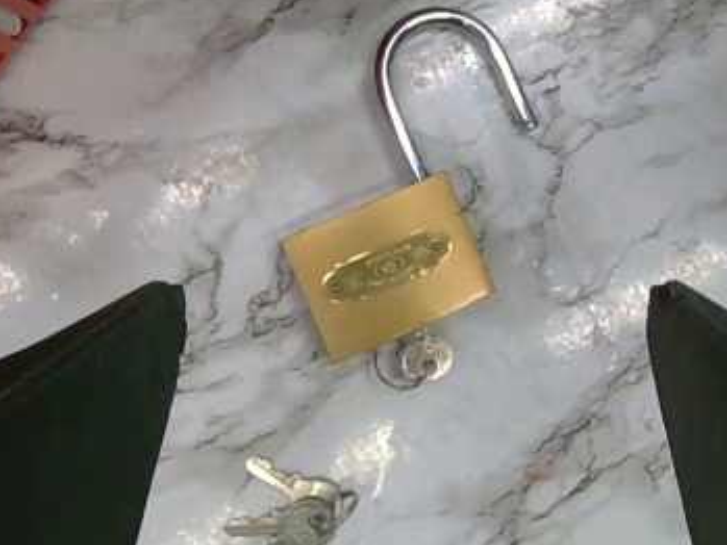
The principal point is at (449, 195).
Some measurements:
Vector, fingertips to the silver shackle, camera axes x right, y up, z forward, mm.
(0, 87, 166)
